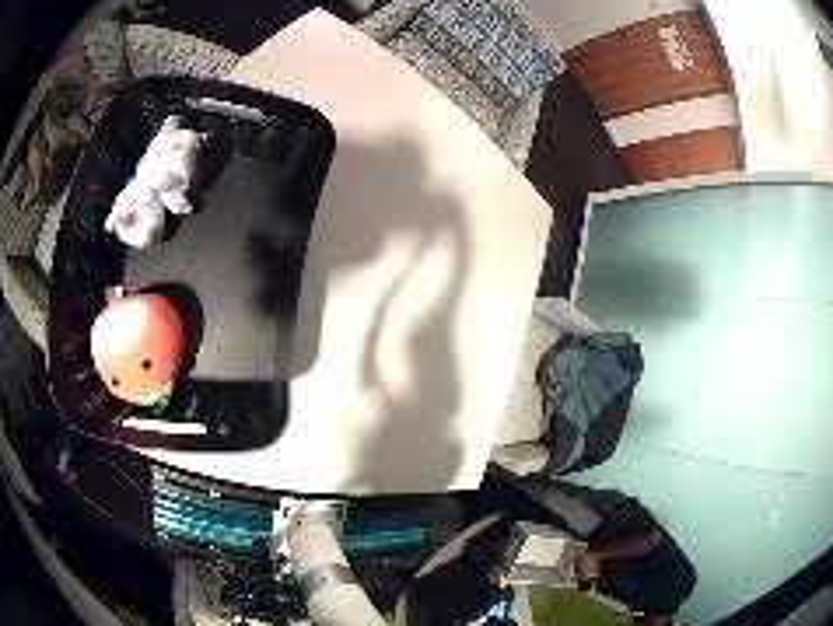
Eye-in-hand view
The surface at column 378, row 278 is 0.0 cm above the work surface.
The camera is 40.3 cm above the work surface.
